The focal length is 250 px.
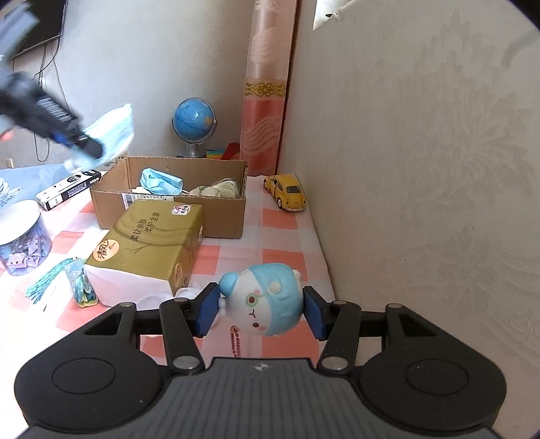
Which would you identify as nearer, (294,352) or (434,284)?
(434,284)

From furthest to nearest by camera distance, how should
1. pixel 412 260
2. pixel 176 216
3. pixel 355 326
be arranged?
pixel 176 216, pixel 412 260, pixel 355 326

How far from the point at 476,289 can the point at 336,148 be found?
27.4 cm

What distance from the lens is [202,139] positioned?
1.119 metres

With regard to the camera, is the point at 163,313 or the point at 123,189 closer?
the point at 163,313

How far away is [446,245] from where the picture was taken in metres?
0.121

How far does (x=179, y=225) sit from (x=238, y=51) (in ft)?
3.755

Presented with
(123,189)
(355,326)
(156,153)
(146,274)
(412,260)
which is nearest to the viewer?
(355,326)

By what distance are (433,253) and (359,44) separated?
26.6cm

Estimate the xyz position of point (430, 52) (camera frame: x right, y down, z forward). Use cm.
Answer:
(12.2, -13.1, 11.7)

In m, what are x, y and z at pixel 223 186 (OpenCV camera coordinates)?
(-0.067, -0.077, 0.422)

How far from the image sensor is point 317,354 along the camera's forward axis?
0.213 metres

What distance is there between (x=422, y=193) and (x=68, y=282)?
37.5 centimetres

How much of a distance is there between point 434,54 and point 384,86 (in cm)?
8.0

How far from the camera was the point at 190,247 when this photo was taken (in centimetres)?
26.6

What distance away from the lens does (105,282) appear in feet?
0.661

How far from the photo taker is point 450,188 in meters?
0.120

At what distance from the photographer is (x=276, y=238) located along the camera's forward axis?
36.1cm

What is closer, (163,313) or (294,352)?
(163,313)

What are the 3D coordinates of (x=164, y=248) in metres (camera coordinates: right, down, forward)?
(-0.095, 0.016, 0.227)

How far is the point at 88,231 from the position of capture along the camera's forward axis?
1.066 ft

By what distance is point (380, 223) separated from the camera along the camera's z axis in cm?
20.5

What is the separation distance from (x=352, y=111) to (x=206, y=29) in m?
1.133
